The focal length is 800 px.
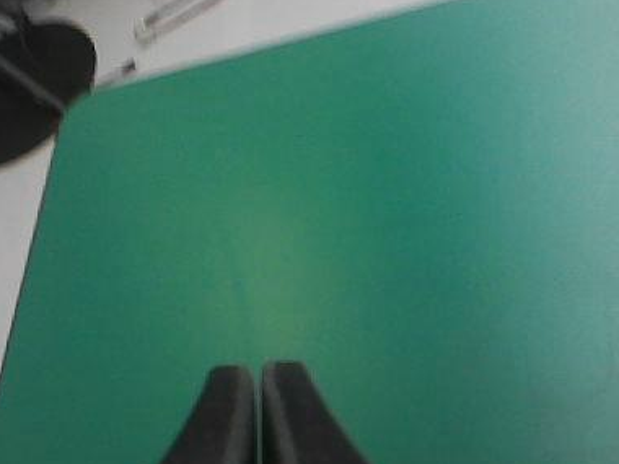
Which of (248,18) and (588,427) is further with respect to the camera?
(248,18)

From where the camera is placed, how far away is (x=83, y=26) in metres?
2.553

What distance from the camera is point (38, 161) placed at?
2381 mm

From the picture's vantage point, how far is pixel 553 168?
0.489 metres

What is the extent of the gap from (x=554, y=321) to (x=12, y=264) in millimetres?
2002

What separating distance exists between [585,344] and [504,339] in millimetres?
40

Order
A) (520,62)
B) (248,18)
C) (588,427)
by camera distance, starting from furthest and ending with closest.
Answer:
(248,18) → (520,62) → (588,427)

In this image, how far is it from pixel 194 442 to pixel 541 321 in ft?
1.234

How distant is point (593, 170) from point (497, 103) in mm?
80

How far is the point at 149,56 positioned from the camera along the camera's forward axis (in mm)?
2316

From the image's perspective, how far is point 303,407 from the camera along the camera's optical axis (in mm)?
101

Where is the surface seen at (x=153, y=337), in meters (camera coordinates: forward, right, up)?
(0.527, -0.103, -0.070)

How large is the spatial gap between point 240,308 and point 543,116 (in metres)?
0.224

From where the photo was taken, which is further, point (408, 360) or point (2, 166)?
point (2, 166)

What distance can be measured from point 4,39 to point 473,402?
2.664 meters

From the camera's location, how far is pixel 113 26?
2.463 meters

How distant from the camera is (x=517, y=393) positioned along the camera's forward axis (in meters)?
0.428

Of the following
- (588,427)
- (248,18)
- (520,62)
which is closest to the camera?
(588,427)

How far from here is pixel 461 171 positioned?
1.674 ft

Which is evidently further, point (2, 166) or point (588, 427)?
point (2, 166)

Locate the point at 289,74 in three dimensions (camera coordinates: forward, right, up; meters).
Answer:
(0.609, -0.016, 0.120)

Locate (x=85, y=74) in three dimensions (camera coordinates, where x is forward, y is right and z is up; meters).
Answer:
(2.464, -0.699, 0.495)

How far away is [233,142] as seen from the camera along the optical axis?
0.593 m
